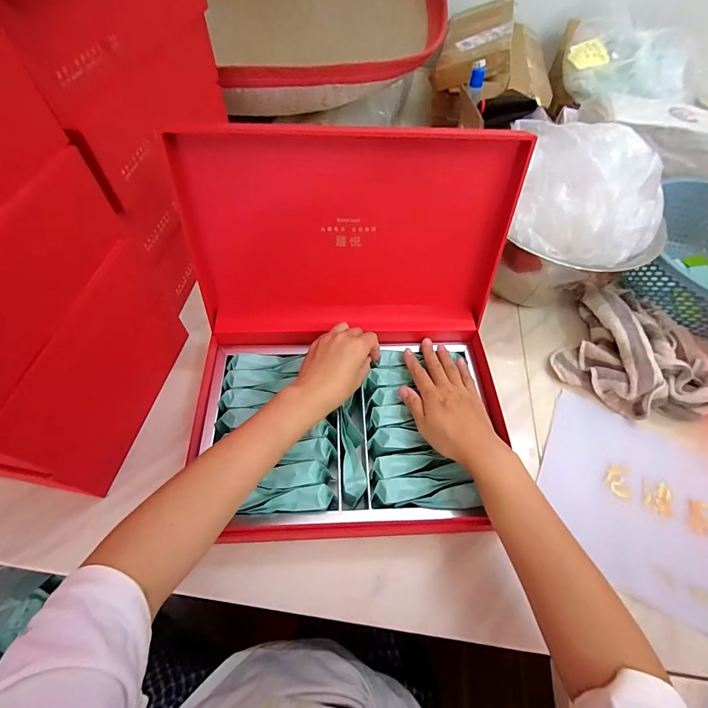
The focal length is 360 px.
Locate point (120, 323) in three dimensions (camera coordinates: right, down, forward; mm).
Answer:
(-277, -36, 431)

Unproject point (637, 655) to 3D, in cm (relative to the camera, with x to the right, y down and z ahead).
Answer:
(21.3, 22.6, 27.3)

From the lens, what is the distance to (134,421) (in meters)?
0.464

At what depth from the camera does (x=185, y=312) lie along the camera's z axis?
22.72 inches

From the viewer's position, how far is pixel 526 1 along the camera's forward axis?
170.0 centimetres

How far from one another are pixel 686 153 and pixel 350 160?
2.044 feet

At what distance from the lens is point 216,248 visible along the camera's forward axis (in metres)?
0.440

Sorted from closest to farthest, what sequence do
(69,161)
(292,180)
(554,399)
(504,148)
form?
(69,161), (504,148), (292,180), (554,399)

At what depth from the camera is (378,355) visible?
0.468 m

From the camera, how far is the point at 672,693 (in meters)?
0.260

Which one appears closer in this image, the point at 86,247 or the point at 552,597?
the point at 552,597

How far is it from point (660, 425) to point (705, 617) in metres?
0.223

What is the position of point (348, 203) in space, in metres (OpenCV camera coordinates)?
(-0.007, -0.198, 0.476)

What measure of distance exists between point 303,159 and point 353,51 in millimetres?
876

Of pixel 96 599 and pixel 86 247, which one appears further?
pixel 86 247

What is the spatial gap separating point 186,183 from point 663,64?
104.9 cm

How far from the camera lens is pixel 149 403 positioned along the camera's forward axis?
486 millimetres

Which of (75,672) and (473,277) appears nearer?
(75,672)

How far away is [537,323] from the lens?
0.599 m

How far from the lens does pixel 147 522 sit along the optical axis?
0.281 meters

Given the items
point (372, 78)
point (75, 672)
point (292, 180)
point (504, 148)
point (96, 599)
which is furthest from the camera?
point (372, 78)

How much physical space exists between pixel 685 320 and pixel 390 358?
0.481m

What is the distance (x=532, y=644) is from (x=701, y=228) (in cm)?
77.5
